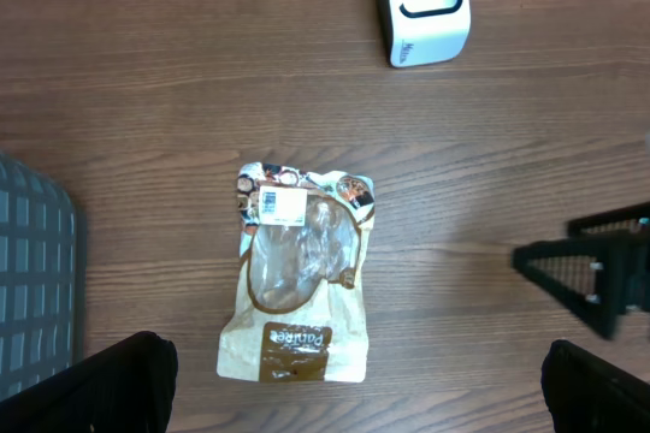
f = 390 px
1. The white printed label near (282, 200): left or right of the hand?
Left.
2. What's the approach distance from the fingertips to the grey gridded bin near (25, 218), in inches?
8.3 in.
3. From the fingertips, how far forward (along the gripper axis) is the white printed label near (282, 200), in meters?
0.305 m.
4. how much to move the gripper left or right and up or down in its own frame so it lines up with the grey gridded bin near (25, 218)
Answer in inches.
10.7 in to the left, 2.6 in down.
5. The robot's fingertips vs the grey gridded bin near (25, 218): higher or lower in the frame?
Lower.
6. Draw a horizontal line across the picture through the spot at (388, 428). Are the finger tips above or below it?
Above.
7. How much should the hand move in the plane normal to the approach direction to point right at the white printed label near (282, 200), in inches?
3.2 in to the left, 3.6 in down.
